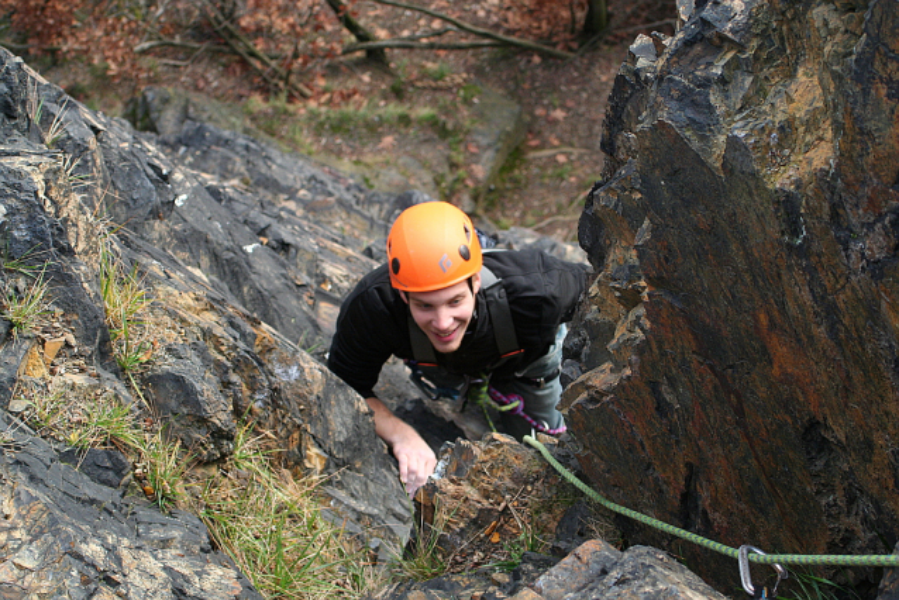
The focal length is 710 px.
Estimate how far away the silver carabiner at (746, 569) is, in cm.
218.2
